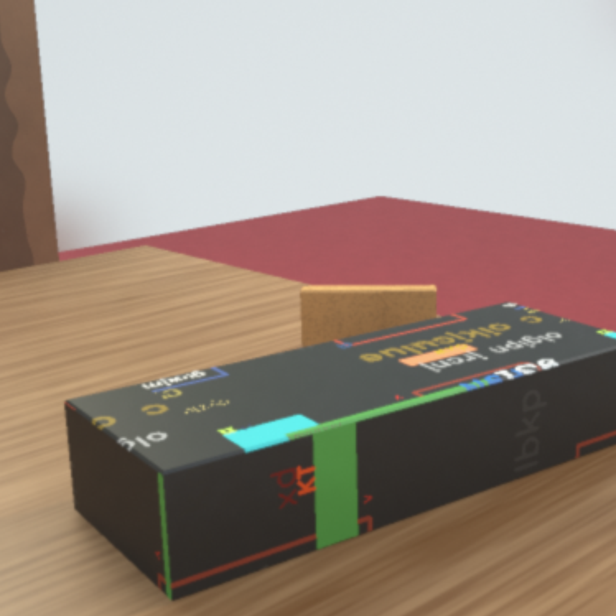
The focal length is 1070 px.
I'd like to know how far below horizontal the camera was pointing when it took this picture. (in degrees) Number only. 15
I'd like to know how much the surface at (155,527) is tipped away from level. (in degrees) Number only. 90
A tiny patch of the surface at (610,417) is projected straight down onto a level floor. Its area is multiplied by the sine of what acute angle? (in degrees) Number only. 0
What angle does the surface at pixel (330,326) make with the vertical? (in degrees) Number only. 0
